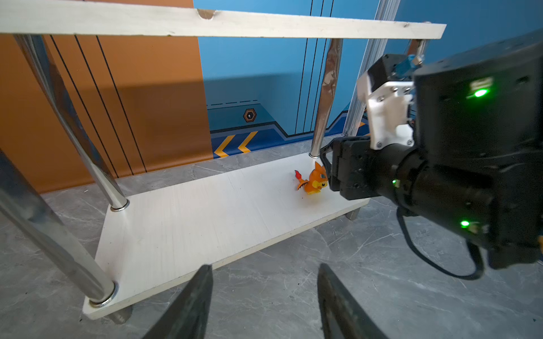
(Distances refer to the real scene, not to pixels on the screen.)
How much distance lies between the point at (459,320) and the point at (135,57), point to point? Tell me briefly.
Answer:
Around 773 mm, point to point.
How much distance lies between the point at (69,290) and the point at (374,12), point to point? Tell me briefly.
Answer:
Around 1003 mm, point to point.
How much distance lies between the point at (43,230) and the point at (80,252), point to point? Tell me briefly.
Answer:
Around 48 mm, point to point.
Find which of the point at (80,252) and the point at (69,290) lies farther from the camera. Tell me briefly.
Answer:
That would be the point at (69,290).
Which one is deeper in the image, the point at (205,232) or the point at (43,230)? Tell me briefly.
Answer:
The point at (205,232), it's more distant.
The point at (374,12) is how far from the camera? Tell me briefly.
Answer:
Roughly 628 mm.
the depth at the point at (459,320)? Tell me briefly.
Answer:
Close to 297 mm.
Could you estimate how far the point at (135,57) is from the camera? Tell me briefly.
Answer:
Somewhere near 439 mm.
